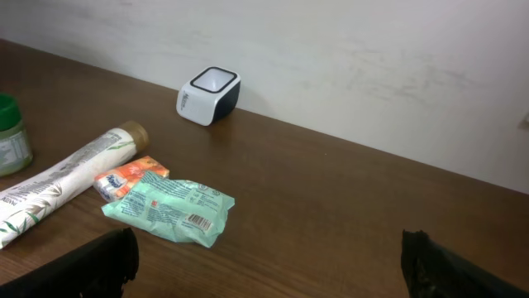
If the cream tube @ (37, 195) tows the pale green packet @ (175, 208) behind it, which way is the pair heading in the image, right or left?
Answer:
left
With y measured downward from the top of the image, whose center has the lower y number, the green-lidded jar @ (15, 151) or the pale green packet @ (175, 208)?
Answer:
the green-lidded jar
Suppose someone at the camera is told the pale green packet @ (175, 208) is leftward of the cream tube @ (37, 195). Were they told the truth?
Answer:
no
